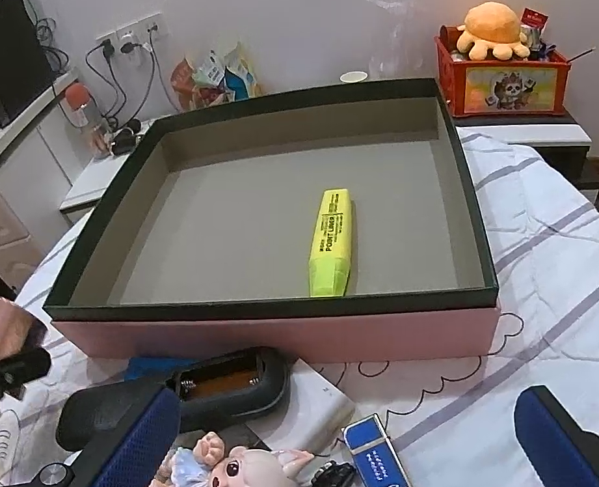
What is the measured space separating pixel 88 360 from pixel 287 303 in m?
0.186

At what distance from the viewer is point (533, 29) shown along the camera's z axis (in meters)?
0.877

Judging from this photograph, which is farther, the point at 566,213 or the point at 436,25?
the point at 436,25

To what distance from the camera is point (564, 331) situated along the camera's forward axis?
0.639 feet

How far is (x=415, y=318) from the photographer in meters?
0.185

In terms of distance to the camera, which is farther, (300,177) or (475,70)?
(475,70)

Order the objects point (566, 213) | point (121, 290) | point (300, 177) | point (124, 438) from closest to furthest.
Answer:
1. point (124, 438)
2. point (566, 213)
3. point (121, 290)
4. point (300, 177)

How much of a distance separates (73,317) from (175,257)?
0.339ft

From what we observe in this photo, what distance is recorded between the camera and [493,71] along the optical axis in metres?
0.843

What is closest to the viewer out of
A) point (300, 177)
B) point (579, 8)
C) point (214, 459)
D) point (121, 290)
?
point (214, 459)

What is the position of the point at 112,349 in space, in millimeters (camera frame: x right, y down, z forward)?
(-133, 71, 254)

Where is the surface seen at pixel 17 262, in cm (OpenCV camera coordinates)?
(-86.9, 3.8, 101.1)

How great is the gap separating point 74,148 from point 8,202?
341 mm

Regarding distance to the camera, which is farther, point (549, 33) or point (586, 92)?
point (586, 92)

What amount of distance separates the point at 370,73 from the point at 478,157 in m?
0.847

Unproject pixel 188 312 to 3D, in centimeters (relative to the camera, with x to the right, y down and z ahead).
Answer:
(-6.0, 3.6, 20.8)

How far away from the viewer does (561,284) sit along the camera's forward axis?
0.710ft

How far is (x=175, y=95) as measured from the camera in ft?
3.977

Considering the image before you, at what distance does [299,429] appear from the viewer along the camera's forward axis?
0.185m

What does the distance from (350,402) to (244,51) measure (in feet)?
3.718

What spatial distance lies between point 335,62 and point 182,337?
1.067 m

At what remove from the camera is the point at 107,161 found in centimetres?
114.2

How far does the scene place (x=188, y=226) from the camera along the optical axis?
0.340 metres
